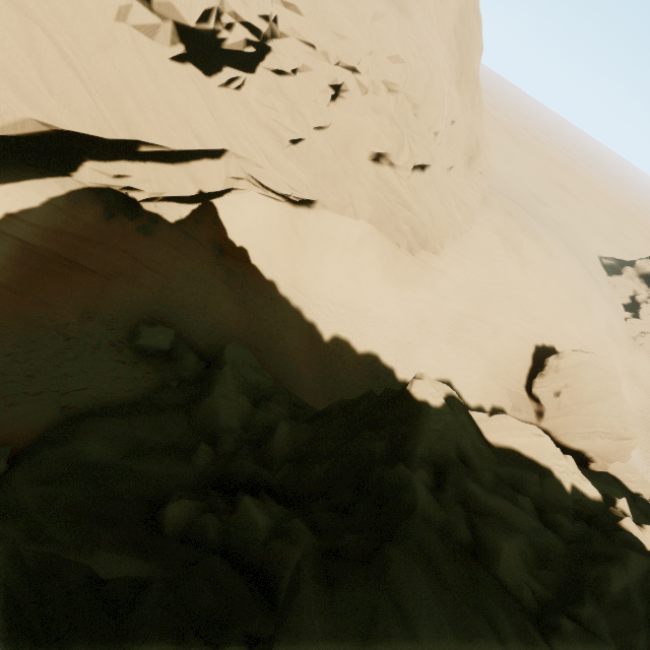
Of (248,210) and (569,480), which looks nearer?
(569,480)

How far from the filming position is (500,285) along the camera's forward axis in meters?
32.8

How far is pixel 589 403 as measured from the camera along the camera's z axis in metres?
26.2

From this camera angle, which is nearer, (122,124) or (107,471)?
(107,471)

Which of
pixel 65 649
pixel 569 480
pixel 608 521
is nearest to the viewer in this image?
pixel 65 649

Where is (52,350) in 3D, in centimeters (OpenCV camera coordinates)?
(-1012, 96, 1206)

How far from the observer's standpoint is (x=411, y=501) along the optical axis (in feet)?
23.6

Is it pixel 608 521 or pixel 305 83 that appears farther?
pixel 305 83

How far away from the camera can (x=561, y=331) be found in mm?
35062

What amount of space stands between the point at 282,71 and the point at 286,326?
1431 centimetres

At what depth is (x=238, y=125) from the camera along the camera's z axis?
1750cm

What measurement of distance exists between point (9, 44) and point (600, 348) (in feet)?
175

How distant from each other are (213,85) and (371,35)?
387 inches

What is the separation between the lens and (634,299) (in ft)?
210

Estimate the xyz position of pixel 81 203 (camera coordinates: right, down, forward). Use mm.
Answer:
(-10449, -5214, 13961)

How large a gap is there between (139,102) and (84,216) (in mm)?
5277

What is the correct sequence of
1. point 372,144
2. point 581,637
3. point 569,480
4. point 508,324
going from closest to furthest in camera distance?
point 581,637
point 569,480
point 372,144
point 508,324

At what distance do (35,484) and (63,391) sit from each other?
380 centimetres

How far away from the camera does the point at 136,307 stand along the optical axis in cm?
1462

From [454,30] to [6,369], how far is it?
117 feet

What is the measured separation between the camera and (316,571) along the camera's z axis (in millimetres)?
4605

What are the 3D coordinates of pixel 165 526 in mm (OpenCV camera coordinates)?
(-4041, 5093, 8211)

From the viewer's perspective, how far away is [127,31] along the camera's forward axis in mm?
12453
